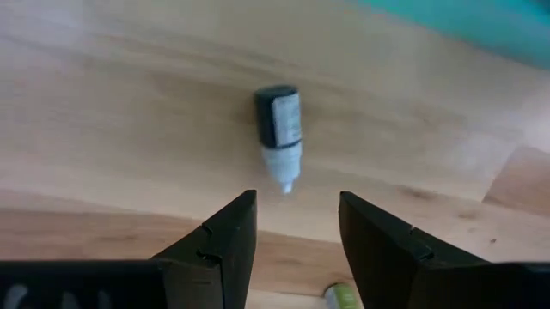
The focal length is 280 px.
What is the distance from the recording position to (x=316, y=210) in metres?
0.150

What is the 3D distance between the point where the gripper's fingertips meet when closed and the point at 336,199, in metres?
0.045

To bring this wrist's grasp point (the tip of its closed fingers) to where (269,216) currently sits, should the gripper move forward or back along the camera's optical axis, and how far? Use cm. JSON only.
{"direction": "forward", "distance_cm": 3.8}

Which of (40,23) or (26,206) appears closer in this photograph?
(40,23)

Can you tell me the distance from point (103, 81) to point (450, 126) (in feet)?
0.531

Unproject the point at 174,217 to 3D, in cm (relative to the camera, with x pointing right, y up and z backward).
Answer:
(-5.2, -3.1, -14.1)

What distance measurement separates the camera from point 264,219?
0.487 ft

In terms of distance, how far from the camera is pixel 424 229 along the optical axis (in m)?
0.165

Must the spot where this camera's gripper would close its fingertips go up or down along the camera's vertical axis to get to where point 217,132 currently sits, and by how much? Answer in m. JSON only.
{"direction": "up", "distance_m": 0.030}

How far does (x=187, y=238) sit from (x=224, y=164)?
0.218 ft

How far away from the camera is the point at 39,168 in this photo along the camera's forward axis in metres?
0.123

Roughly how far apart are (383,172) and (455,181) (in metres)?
0.045

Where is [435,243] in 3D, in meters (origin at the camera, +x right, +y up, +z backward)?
(0.037, -0.020, -0.065)

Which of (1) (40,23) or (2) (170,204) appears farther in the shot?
(2) (170,204)

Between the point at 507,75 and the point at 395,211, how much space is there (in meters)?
0.087

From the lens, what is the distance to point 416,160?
14.6 centimetres

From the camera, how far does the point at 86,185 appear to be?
0.129 m

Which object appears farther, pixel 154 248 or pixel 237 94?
pixel 154 248

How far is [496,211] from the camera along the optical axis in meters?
0.167

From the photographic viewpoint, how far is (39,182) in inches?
4.94

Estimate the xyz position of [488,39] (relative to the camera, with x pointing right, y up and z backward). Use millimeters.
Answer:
(96, 53, -124)

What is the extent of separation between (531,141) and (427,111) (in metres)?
0.068

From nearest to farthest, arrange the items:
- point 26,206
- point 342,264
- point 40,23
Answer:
point 40,23
point 26,206
point 342,264

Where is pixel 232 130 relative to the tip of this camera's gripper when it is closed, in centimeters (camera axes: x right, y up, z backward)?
(-3.0, 3.1, -1.7)

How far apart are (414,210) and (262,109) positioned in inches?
4.30

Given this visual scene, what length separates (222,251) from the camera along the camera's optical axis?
0.208 feet

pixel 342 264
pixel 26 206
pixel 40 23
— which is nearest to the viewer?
pixel 40 23
